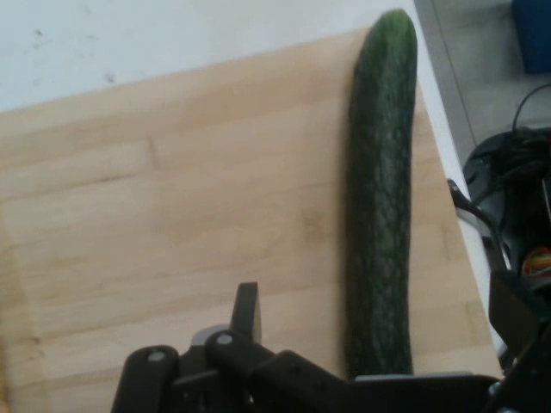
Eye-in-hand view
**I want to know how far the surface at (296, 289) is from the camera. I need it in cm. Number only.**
30

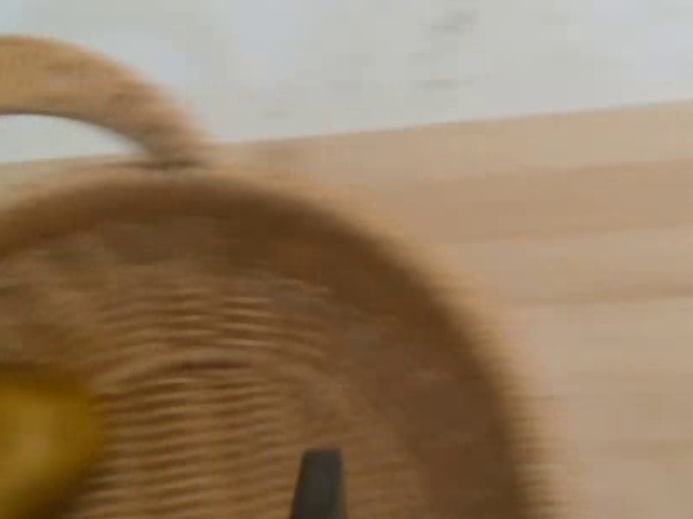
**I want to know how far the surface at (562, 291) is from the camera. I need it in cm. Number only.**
34

